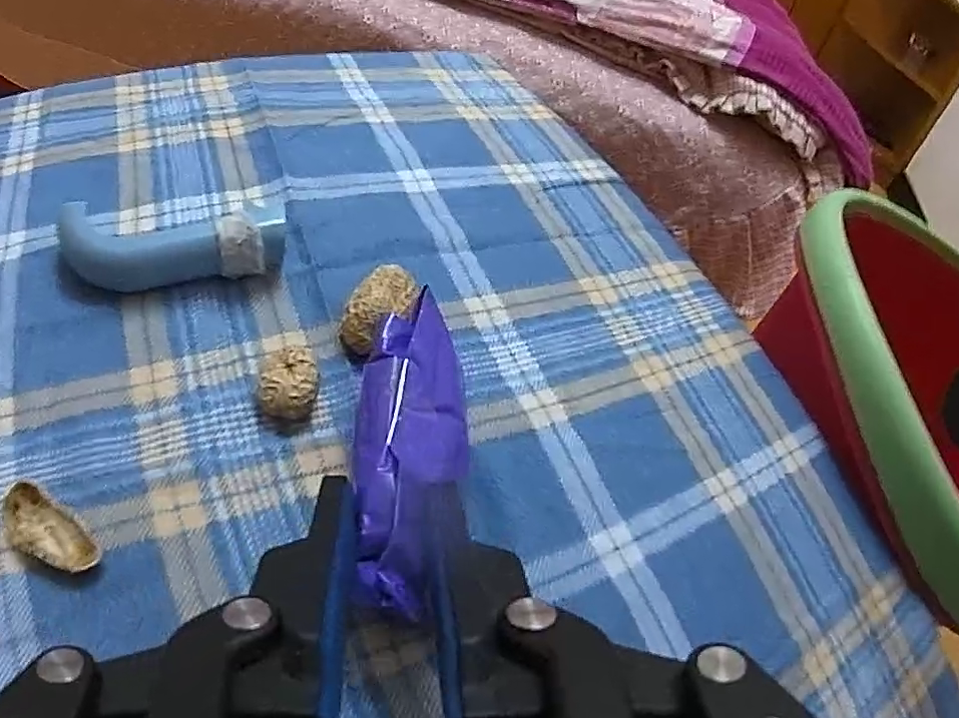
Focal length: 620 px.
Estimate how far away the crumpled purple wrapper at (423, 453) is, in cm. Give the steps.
True size ≈ 2.6 cm
Edges: (350, 452), (468, 455)
Size in the image = √((468 − 350)² + (455 − 452)²) = 118 px
Distance = focal length × true size ÷ size in the image = 620 × 2.6 ÷ 118 = 13.7 cm
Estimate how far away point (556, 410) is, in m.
0.18
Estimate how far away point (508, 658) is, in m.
0.07
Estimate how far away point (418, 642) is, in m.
0.13
